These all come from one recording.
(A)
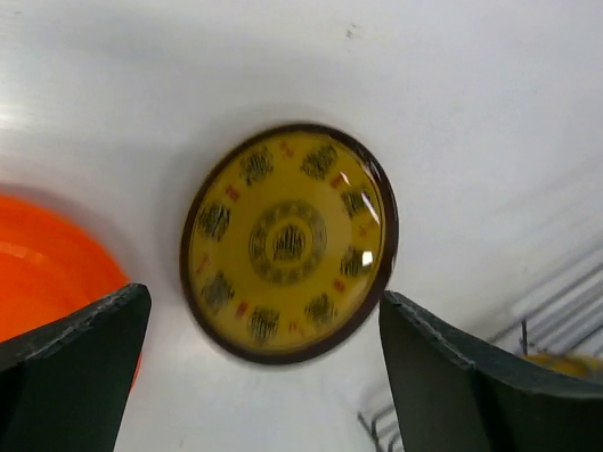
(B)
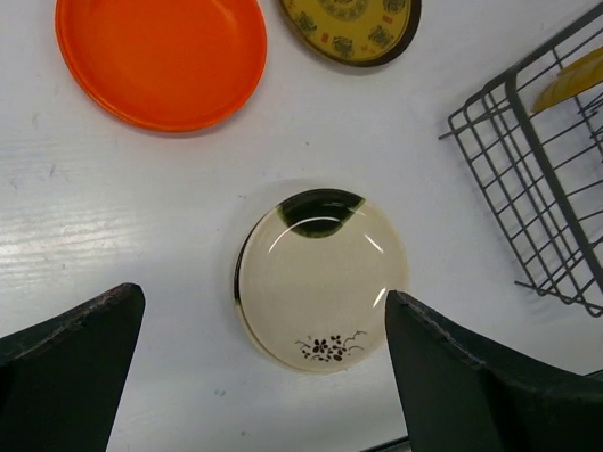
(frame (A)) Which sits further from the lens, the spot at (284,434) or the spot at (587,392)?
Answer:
The spot at (284,434) is more distant.
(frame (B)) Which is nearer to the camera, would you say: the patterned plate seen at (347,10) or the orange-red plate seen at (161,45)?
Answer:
The orange-red plate is closer to the camera.
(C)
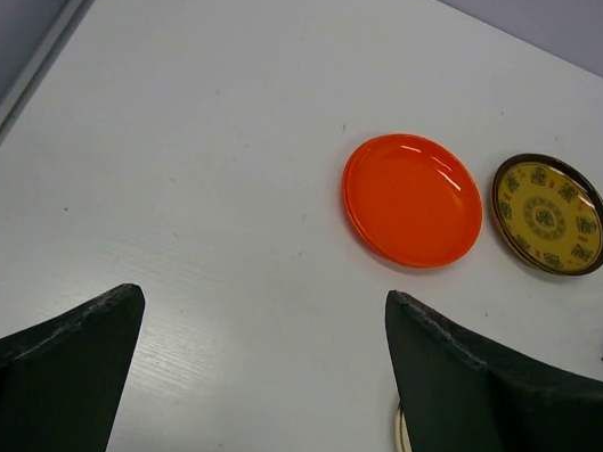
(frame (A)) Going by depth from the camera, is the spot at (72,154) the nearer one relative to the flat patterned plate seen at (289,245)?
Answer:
Yes.
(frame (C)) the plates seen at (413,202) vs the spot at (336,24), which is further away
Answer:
I think the spot at (336,24).
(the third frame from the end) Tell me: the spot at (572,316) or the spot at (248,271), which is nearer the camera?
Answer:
Closer: the spot at (248,271)
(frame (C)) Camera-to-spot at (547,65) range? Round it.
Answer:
The depth is 64 centimetres.
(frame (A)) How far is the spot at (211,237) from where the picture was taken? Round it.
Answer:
Its depth is about 25 centimetres.
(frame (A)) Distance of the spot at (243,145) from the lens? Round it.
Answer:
It's 25 centimetres away.
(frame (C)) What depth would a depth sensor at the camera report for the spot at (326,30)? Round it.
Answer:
It's about 55 centimetres away.
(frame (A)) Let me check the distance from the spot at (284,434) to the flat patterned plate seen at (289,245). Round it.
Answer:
Approximately 15 centimetres.
